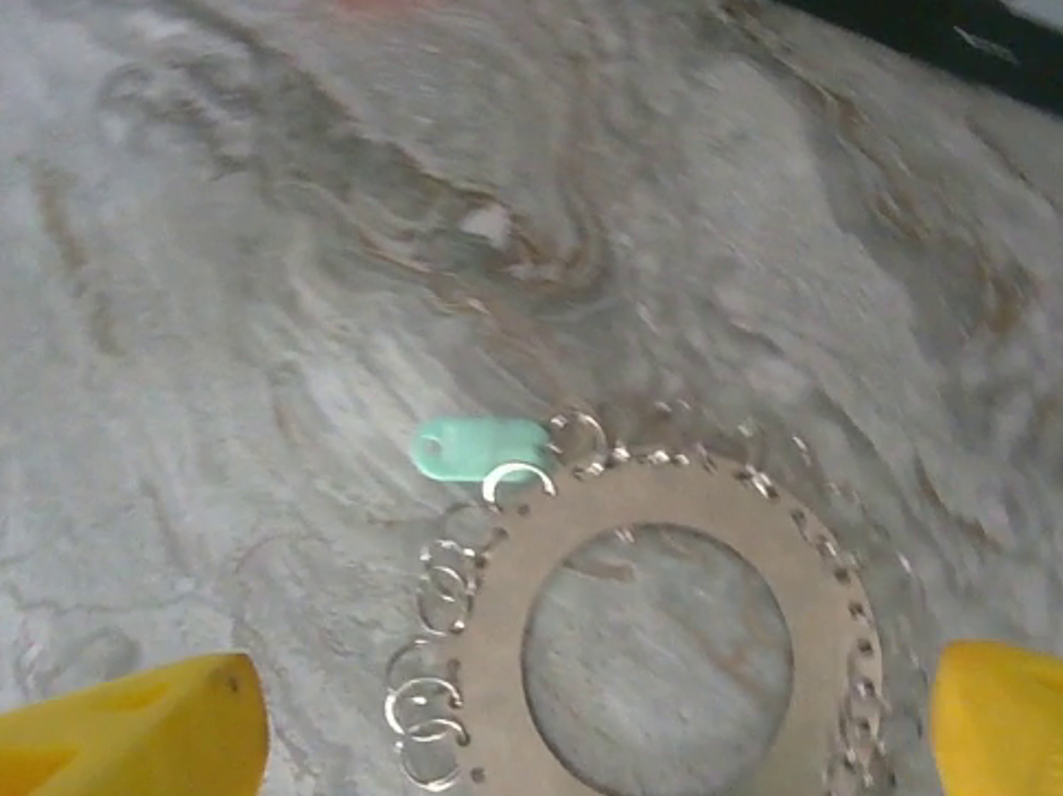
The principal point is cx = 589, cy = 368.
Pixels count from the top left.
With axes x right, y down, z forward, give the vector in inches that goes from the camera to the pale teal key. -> (-1.9, 1.1, 11.6)
